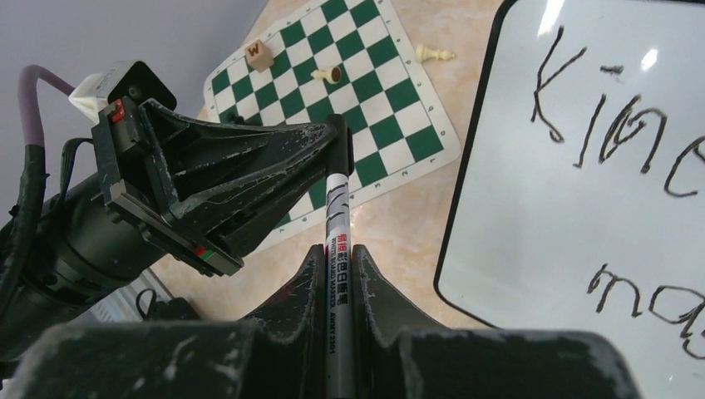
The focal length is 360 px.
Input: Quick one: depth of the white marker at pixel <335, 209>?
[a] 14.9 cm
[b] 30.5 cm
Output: a
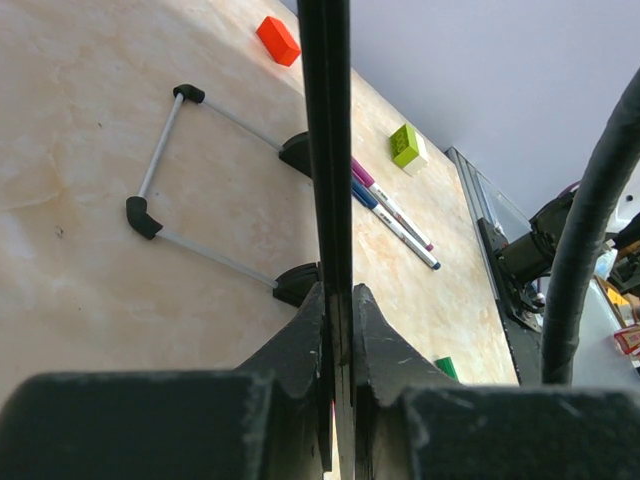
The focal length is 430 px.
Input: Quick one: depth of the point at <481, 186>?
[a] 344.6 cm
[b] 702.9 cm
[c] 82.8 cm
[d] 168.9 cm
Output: c
